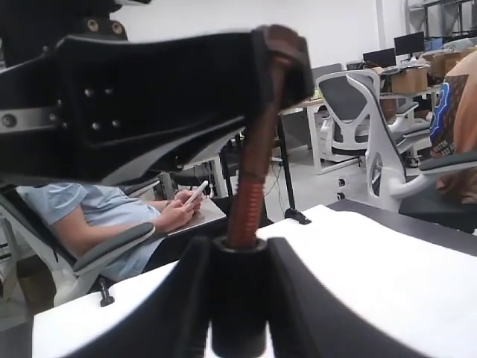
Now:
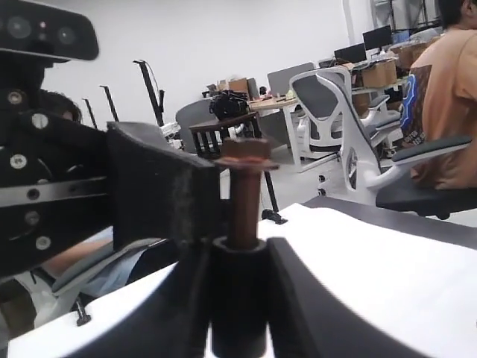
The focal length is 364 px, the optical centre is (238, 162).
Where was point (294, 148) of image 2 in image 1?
[315, 150]
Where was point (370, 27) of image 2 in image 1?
[402, 32]
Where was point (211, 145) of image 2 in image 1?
[233, 140]
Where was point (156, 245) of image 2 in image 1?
[176, 234]
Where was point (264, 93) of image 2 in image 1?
hidden
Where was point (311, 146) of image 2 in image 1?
[333, 148]
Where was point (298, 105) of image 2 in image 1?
[323, 106]
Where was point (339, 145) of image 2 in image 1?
[363, 150]
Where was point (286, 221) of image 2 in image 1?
[310, 221]
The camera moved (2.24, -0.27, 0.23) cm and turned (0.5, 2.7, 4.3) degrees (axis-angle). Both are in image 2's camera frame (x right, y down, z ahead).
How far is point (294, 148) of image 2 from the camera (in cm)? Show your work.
Same point in image 1: (315, 150)
Lens distortion: small
Without the rotation = (315, 150) rotated by (-0.5, -2.7, -4.3) degrees = (296, 148)
Parallax in x = 296 − 294 = 2 px, too small to triangulate
Depth by eye ≈ 386.4 cm
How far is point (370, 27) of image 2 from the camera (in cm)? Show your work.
Same point in image 1: (402, 32)
Lens distortion: small
Without the rotation = (402, 32) rotated by (-0.5, -2.7, -4.3) degrees = (372, 27)
Parallax in x = 372 − 370 = 2 px, too small to triangulate
Depth by eye ≈ 563.5 cm
